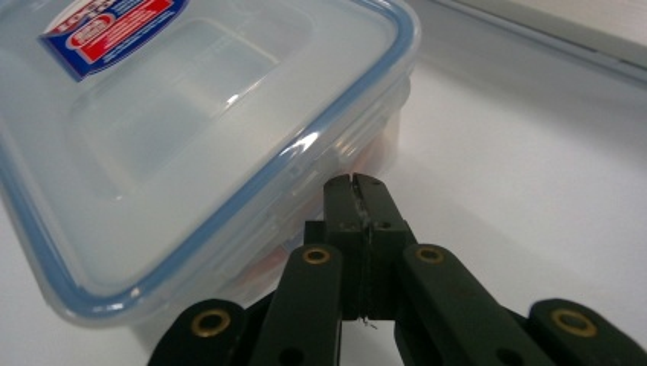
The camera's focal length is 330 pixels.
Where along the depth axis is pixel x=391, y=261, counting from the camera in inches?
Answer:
3.0 in.
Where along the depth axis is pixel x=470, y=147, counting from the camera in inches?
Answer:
5.9 in.
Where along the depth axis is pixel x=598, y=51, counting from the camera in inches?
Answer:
6.0 in.
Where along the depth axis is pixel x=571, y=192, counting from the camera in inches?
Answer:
5.3 in.
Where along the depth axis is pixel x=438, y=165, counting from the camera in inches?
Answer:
5.9 in.
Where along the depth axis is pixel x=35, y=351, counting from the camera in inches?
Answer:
5.7 in.
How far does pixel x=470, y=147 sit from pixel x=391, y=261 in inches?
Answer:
Roughly 3.8 in.
